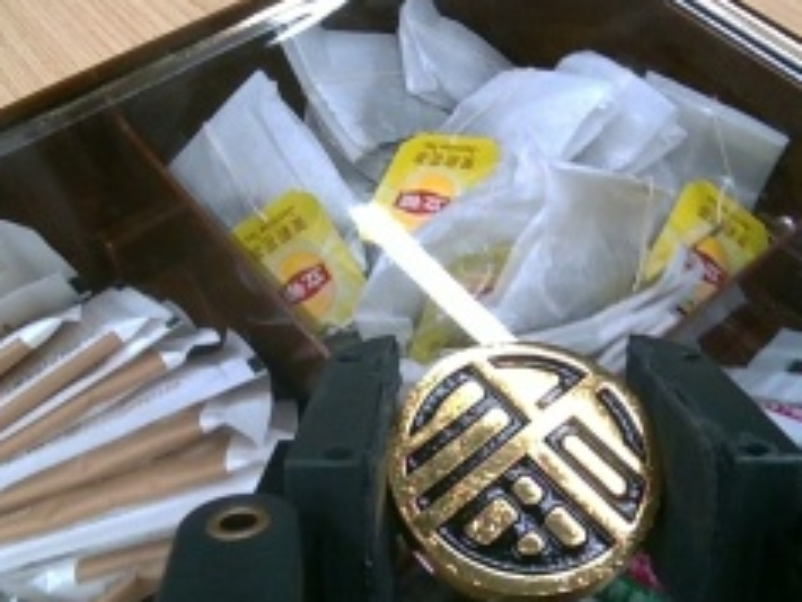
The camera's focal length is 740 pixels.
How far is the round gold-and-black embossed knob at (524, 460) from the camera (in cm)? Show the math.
True size ≈ 2.9 cm
Opposite edges: (524, 343), (524, 600)
Apparent size = 600 - 343 = 257 px
Depth = focal length · true size / apparent size = 740 · 2.9 / 257 = 8.4 cm
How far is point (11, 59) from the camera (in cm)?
25.7
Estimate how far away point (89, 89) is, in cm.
16.1
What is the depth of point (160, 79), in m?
0.171
